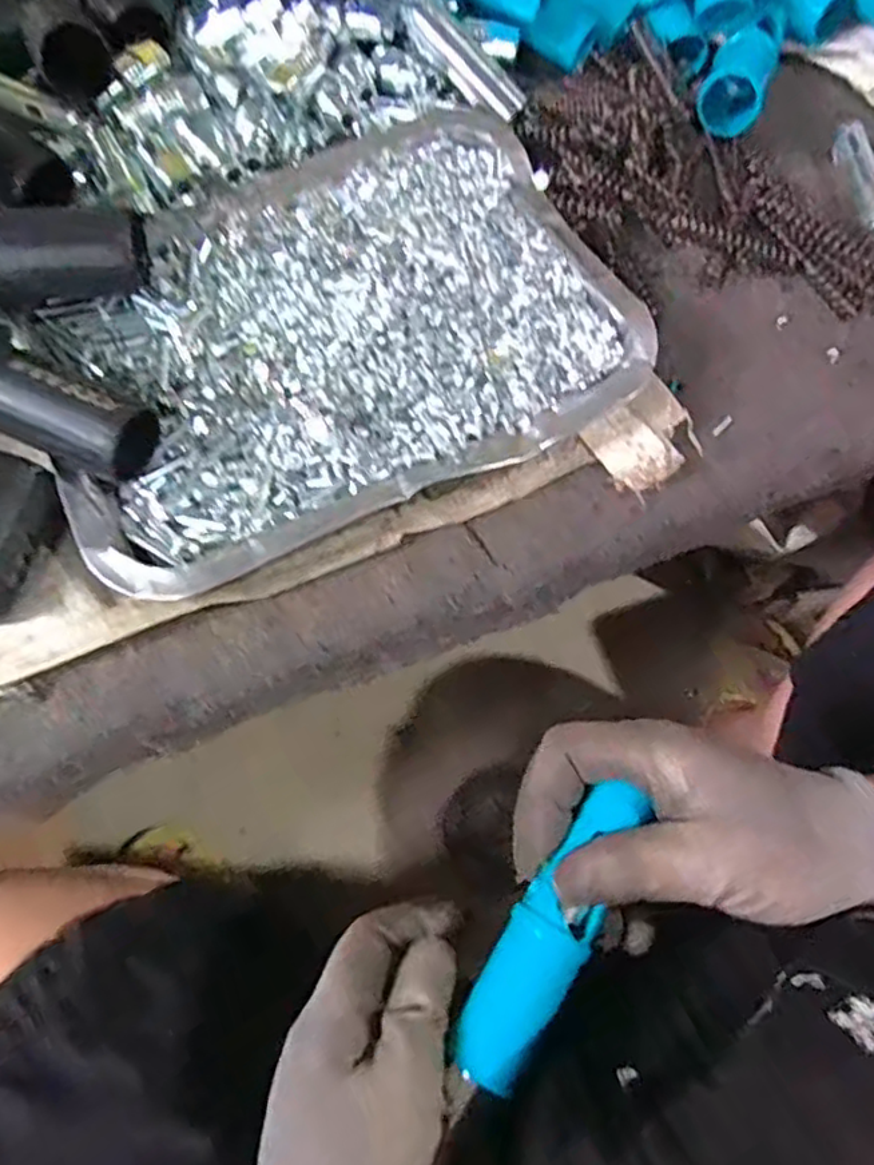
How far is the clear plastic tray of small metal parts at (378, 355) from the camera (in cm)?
34.4
